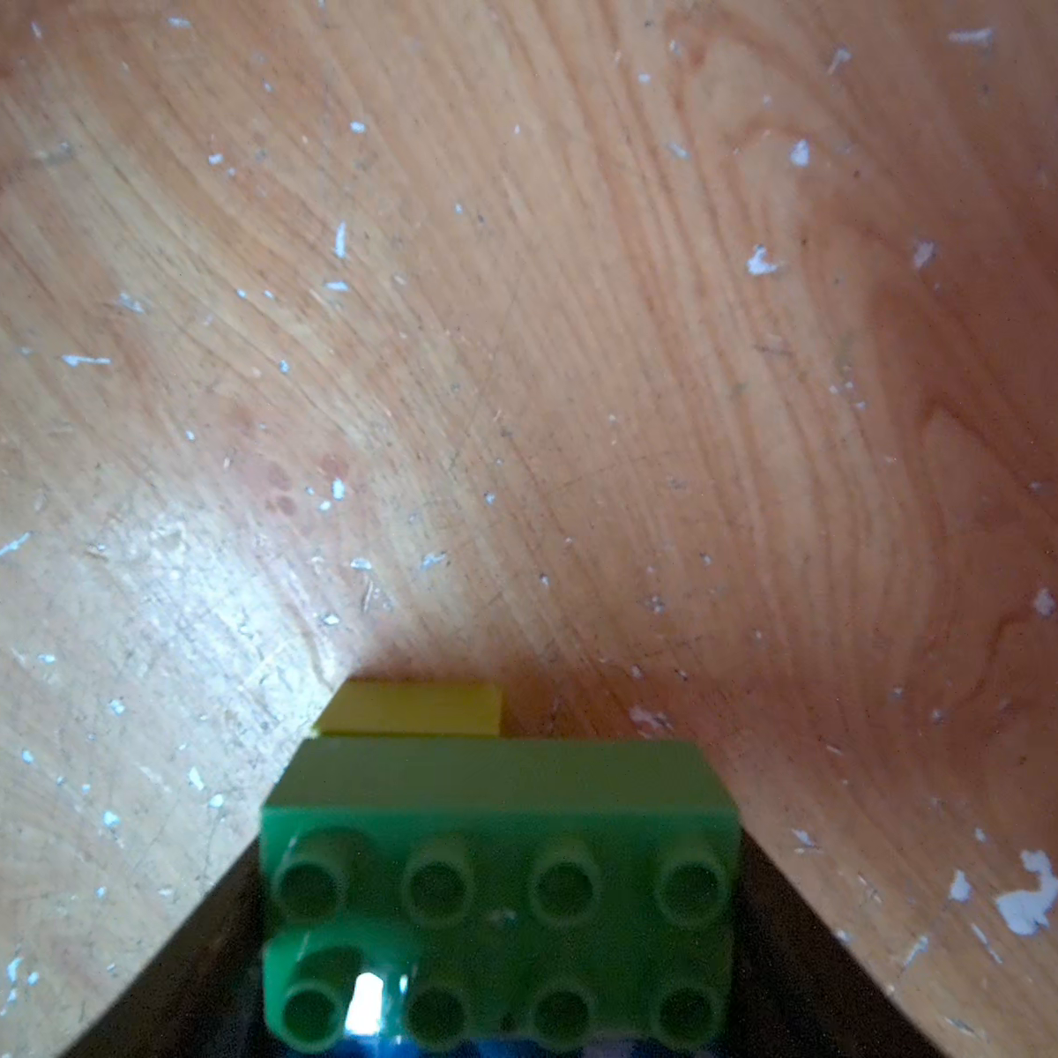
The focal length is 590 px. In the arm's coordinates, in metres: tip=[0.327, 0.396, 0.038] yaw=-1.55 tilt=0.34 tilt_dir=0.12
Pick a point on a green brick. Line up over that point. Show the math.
Green brick: pixel (497, 878)
Where the gripper would land: (507, 857)
Offset right in the image ≈ -0.001 m
Offset up in the image ≈ 0.012 m, ignoring height (the point only appears below the landing spot because of the viewpoint)
Image right, in the arm's axes = (cos(yaw), sin(yaw)) = (cos(-1.55), sin(-1.55)) = (0.021, -1.000)
Image up, in the arm's axes = (-sin(yaw), cos(yaw)) = (1.000, 0.021)
Move = offset right × image right + offset up × image up = -0.001 × (0.021, -1.000) + 0.012 × (1.000, 0.021) = (0.012, 0.001) m
Goal = tip + move = (0.327, 0.396) + (0.012, 0.001) = (0.339, 0.397) m
Length of the move = √(0.012² + 0.001²) = 0.012 m
Lined up to begin with (within 0.02 m)? 0.012 < 0.02, so yes
